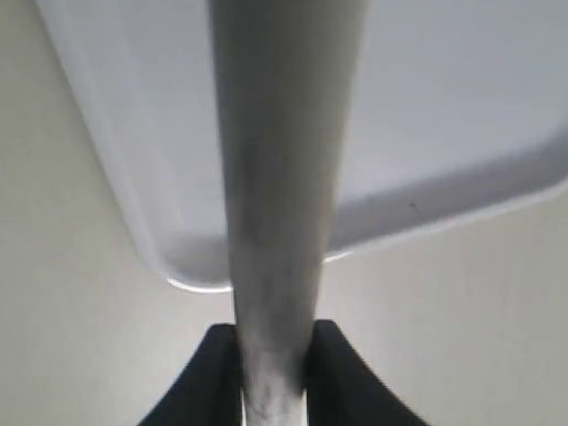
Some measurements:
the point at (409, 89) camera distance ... 19.6 cm
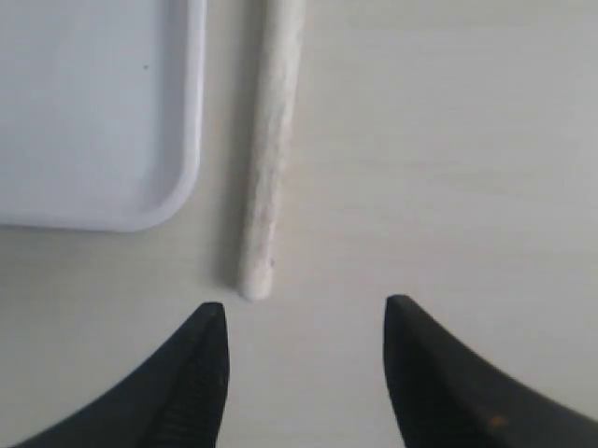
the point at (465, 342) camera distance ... 20.1 cm
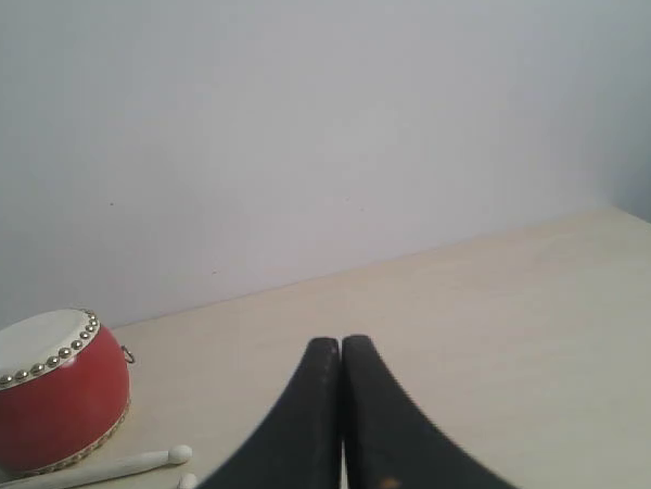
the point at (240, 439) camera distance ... 46.0 cm
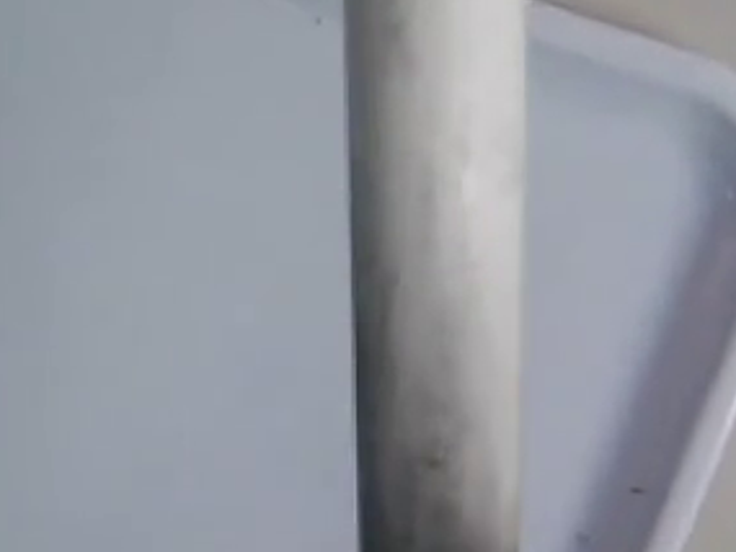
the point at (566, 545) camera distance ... 26.5 cm
